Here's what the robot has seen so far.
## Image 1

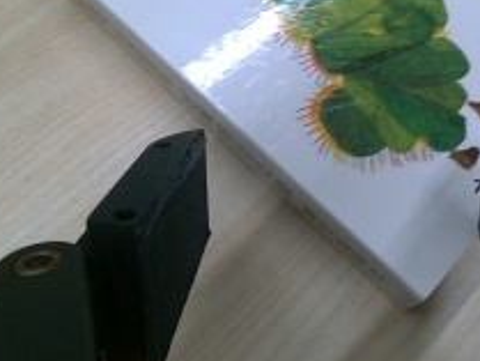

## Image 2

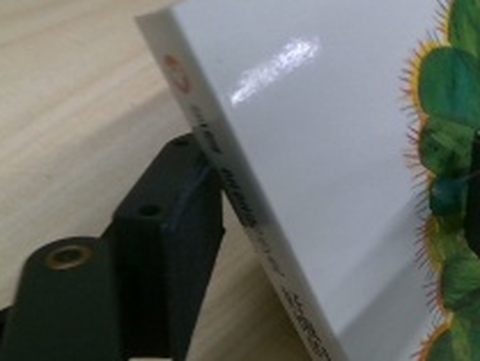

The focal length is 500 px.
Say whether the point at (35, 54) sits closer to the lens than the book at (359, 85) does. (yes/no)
no
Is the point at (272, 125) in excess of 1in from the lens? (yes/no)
yes
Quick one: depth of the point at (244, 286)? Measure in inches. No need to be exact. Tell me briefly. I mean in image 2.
Looks like 6in.
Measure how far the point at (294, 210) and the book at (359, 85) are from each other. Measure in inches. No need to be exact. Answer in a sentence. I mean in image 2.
They're about 1in apart.
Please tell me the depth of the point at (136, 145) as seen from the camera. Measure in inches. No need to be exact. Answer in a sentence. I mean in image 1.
I'd estimate 5in.
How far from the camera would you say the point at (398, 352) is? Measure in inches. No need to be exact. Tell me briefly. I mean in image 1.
4in.
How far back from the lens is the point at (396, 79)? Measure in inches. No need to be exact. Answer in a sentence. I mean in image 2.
Its depth is about 3in.
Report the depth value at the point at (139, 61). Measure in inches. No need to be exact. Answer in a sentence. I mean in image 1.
It's about 5in away.
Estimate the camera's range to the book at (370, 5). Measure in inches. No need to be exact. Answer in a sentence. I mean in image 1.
It's roughly 5in from the lens.
